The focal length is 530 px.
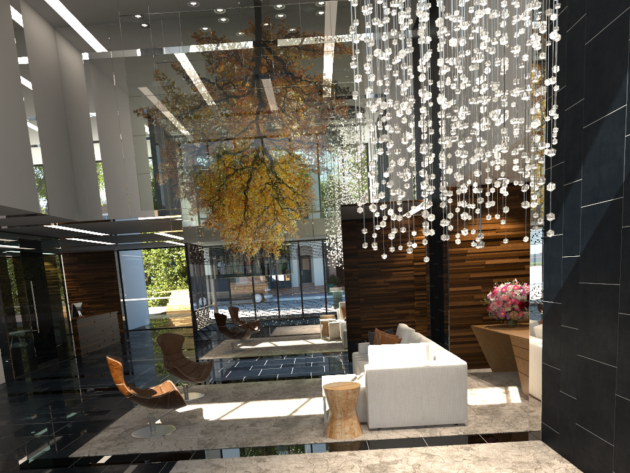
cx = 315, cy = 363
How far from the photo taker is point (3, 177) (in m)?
7.14

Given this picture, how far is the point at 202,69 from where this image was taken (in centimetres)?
808

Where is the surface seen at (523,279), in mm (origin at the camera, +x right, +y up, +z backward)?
(3210, 1302, -8154)

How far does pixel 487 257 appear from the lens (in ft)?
26.5

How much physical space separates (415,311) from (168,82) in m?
7.07

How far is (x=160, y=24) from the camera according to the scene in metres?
8.81

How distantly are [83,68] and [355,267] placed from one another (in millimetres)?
6538

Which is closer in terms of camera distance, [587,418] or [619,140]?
[619,140]

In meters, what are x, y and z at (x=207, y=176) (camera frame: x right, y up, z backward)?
(-1.70, 2.95, -8.35)

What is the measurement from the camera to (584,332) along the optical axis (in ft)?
13.2

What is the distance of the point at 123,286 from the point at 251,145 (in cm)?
1185

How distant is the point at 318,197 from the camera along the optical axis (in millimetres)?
8393

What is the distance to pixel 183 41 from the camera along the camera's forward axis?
8014 mm

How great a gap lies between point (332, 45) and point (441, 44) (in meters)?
5.57

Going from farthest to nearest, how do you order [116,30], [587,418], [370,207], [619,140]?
[116,30], [587,418], [619,140], [370,207]

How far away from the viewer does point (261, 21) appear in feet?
26.1

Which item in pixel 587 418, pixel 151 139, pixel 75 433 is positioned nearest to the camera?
pixel 587 418

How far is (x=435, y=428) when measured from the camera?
5.51 meters

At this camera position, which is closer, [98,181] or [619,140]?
[619,140]

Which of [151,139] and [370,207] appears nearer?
[370,207]

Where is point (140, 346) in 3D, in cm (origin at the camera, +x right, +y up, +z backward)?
(-463, 47, -1409)

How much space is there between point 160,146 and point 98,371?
4.58 m

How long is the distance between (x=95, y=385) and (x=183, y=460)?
482 cm
